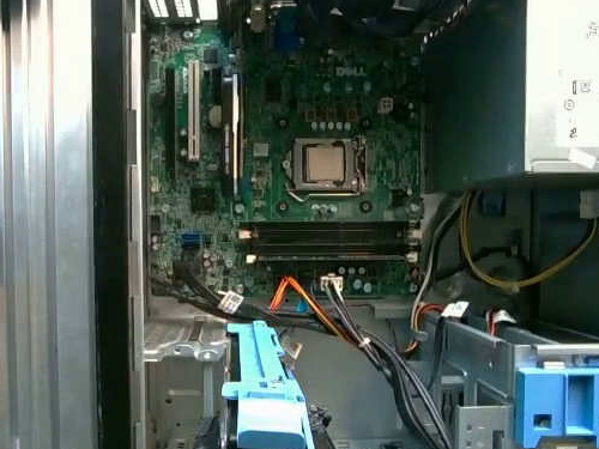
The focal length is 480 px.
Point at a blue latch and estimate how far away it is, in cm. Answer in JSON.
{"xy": [268, 395], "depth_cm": 13.4}
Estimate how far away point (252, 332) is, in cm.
21.2
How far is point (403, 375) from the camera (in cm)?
35.6
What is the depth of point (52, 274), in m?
0.445
